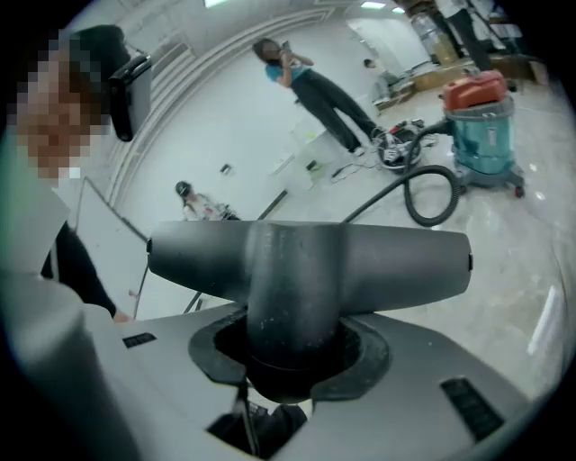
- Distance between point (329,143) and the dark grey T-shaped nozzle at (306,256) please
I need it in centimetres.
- About 198.1 centimetres.
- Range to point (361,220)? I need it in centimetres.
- 73.9 centimetres, roughly.
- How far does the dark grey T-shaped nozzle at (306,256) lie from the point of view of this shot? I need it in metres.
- Depth: 0.077 metres.
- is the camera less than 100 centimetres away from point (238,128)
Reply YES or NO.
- NO
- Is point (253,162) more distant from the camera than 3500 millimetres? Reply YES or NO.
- NO
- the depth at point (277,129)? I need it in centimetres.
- I'd estimate 194.3 centimetres.
